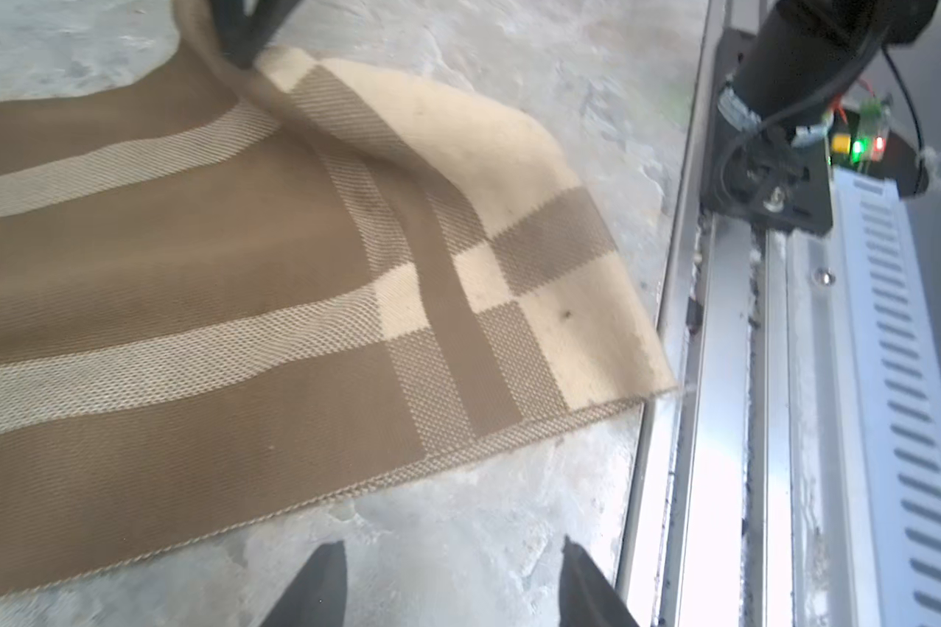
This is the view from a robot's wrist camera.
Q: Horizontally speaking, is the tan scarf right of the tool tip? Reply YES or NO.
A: NO
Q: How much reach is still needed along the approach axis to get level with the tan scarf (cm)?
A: About 11.9 cm
